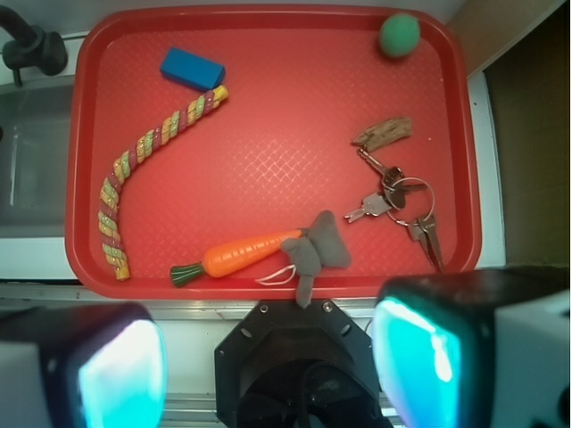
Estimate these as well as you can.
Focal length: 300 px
[request] Give the depth of the tray at (268, 144) relative to the camera. Roughly is fine. Reply in plain English.
[reply] It's 315 millimeters away.
[request] What's the distance to the spot at pixel (97, 113) from the camera position? Roughly is fine. Reply in plain English.
[reply] Maybe 316 millimeters.
[request] Depth of the blue block at (191, 68) from the viewer? Roughly is fine. Reply in plain English.
[reply] 311 millimeters from the camera.
[request] Could you tell me how far apart the tray at (268, 144) and the blue block at (191, 68) really are? Roughly is fine. Reply in plain English.
[reply] Looks like 117 millimeters.
[request] how far between the spot at pixel (187, 218) and the spot at pixel (250, 201)
Roughly is fine. Reply in plain English.
[reply] 68 millimeters or so.
[request] How far back from the lens is the spot at pixel (221, 172)? Roughly is fine. Reply in plain English.
[reply] About 312 millimeters.
[request] depth from camera for the spot at pixel (250, 201)
Roughly is fine. Reply in plain English.
[reply] I'd say 310 millimeters.
